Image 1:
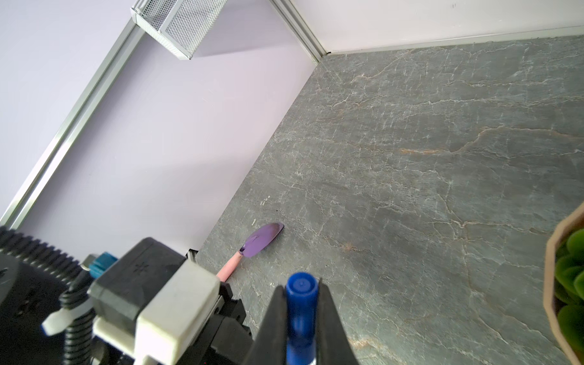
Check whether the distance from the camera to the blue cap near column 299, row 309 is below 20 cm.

Yes.

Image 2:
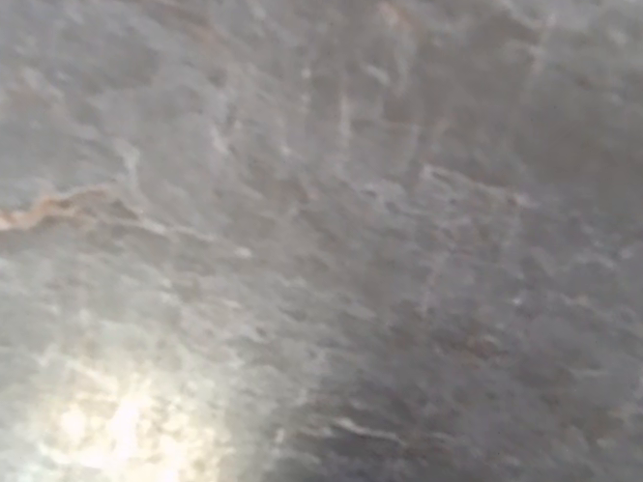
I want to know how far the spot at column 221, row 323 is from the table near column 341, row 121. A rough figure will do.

3 cm.

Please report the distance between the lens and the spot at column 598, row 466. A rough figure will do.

8 cm.

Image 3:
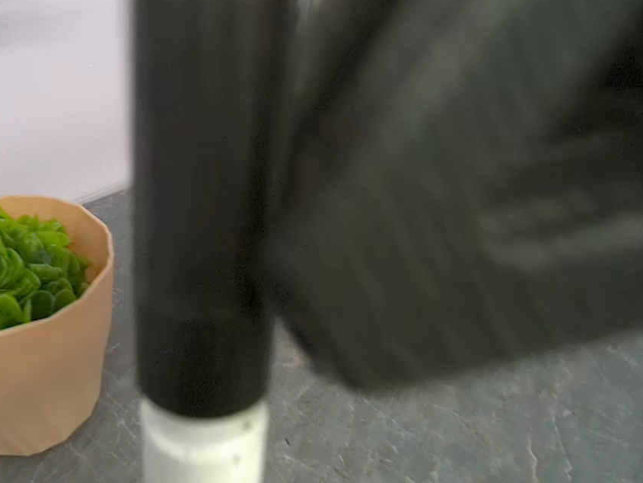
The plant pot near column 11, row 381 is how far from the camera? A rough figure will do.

25 cm.

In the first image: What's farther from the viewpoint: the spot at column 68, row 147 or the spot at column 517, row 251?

The spot at column 68, row 147.

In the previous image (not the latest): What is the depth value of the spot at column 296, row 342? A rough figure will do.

9 cm.

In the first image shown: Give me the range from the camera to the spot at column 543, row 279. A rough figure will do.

19 cm.

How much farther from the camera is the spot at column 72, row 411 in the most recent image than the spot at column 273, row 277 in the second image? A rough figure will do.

22 cm.

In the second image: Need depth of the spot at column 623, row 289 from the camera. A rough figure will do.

8 cm.

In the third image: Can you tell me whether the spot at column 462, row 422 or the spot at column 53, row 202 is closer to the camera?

The spot at column 53, row 202.

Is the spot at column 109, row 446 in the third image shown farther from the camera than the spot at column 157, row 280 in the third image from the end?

Yes.

